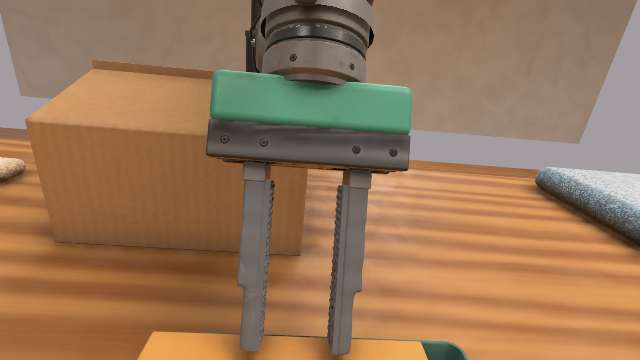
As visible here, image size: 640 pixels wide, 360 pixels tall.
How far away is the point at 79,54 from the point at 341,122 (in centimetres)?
589.5

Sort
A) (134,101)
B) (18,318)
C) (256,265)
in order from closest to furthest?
1. (256,265)
2. (18,318)
3. (134,101)

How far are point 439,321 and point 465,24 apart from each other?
5346mm

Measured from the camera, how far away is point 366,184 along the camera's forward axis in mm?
181

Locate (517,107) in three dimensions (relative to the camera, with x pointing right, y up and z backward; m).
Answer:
(3.206, 1.177, -5.078)

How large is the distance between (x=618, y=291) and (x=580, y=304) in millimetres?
68

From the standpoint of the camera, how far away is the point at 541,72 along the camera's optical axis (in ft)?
16.038

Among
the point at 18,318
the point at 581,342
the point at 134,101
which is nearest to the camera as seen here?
the point at 18,318

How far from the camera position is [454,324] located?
0.902 ft

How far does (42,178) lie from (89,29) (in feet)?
18.167

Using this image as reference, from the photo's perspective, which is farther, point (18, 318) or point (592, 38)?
point (592, 38)

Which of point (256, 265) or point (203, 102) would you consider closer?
point (256, 265)

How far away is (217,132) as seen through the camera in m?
0.167

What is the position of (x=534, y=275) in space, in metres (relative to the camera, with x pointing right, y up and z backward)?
(0.243, -0.108, -0.354)

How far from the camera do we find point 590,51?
4800mm

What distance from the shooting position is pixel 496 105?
5053 mm

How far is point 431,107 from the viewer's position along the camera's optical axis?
5026 mm

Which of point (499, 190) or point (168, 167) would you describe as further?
point (499, 190)

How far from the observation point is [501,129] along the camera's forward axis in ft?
17.074

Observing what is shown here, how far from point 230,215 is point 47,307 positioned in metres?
0.160

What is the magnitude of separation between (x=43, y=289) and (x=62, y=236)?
0.246 feet

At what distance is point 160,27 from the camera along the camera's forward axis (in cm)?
446.3

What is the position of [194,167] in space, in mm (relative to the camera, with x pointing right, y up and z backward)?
(-122, 12, -304)
